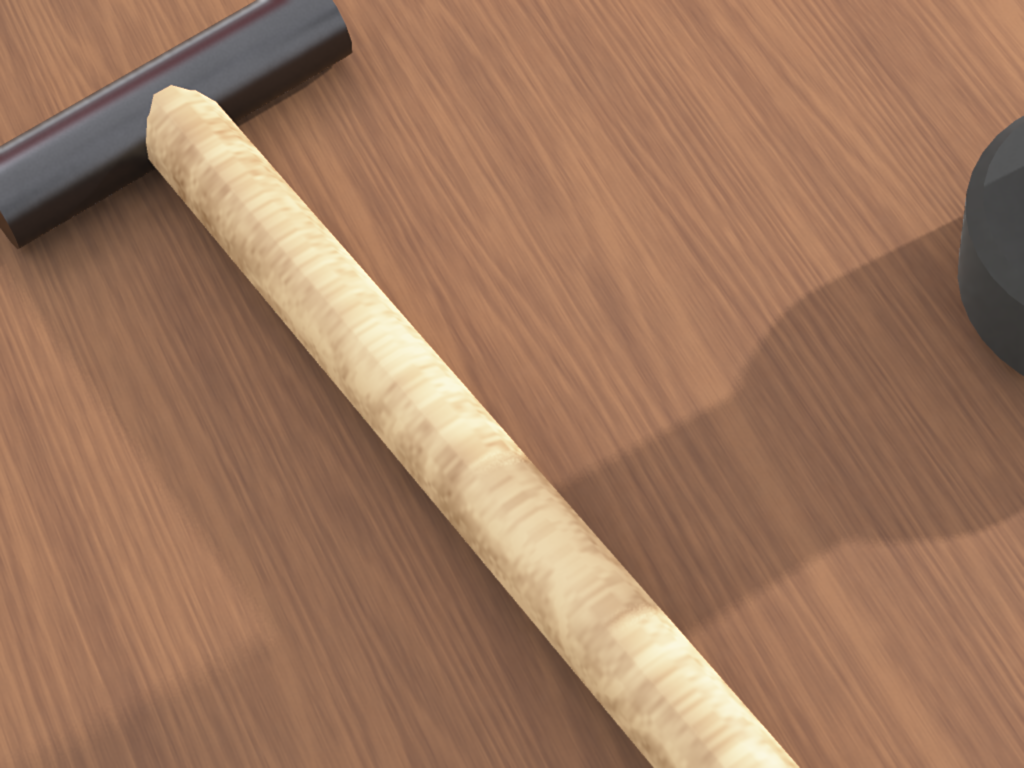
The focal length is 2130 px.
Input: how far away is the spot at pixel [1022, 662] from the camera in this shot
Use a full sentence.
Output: The spot at pixel [1022, 662] sits 19.4 inches from the camera.
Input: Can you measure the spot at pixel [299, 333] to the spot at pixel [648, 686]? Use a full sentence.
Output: The Euclidean distance from the spot at pixel [299, 333] to the spot at pixel [648, 686] measures 5.5 inches.
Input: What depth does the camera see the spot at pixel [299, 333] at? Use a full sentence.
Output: Looking through the camera, the spot at pixel [299, 333] is about 21.6 inches away.
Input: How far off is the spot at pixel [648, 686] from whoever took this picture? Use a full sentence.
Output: The distance between the camera and the spot at pixel [648, 686] comes out to 18.6 inches.
